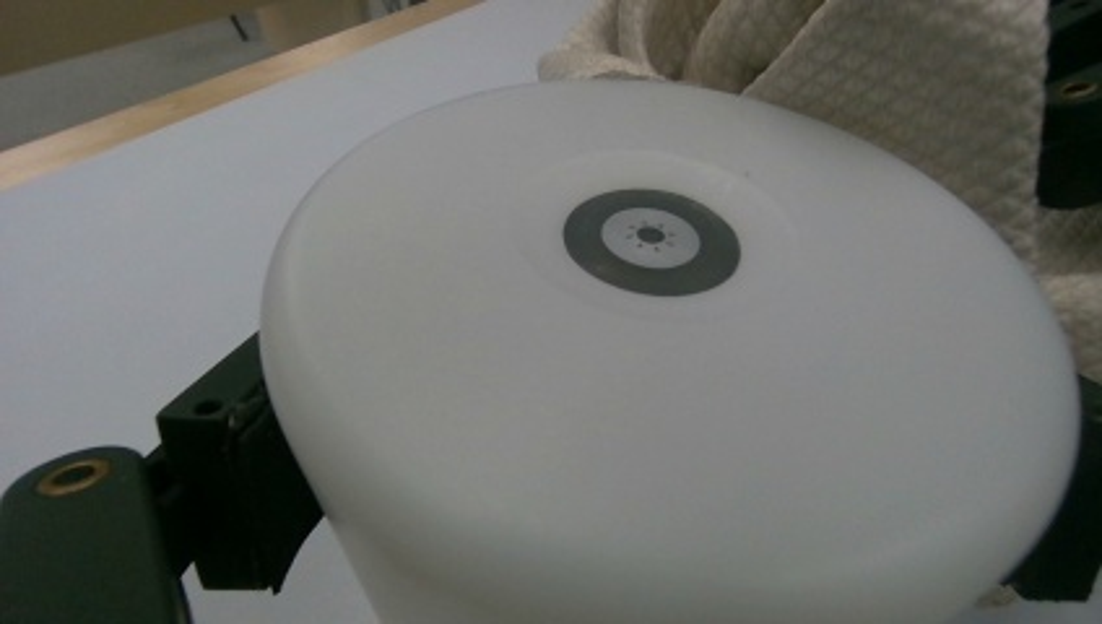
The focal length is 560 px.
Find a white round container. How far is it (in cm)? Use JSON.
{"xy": [677, 352], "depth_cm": 6.0}
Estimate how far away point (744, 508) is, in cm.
4.9
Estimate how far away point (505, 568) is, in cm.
4.6
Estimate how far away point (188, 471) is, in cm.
6.9
